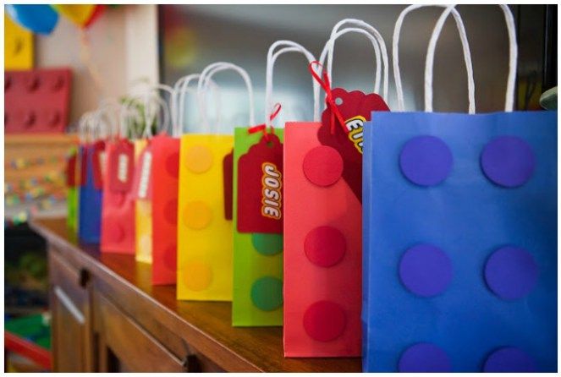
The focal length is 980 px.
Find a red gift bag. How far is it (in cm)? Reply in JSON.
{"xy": [327, 218], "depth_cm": 94.5}
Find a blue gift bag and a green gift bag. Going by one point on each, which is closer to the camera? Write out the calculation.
Blue gift bag: pixel (89, 202), depth ~ 178.1 cm
Green gift bag: pixel (260, 213), depth ~ 103.8 cm
Comparison: 103.8 < 178.1
Closer to the camera: green gift bag
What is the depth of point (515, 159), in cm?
84.0
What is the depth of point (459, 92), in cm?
118.7
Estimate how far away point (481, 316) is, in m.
0.85
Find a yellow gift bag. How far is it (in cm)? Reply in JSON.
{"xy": [206, 206], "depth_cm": 118.7}
